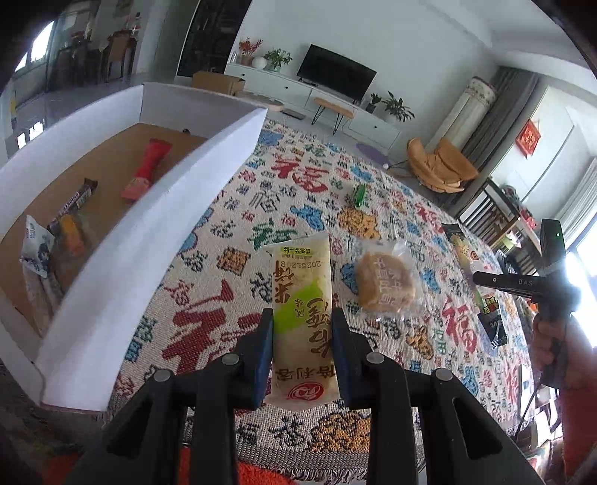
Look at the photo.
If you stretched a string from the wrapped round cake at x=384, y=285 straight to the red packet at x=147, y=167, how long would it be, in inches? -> 13.6
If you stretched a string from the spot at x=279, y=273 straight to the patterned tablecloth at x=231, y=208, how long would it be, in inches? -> 8.5
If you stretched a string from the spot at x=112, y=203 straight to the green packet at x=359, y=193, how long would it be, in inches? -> 16.8
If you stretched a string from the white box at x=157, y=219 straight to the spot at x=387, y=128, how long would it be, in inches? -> 112.7
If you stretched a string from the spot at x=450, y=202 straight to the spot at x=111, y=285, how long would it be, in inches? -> 113.7
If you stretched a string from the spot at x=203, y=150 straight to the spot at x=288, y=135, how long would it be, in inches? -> 16.5
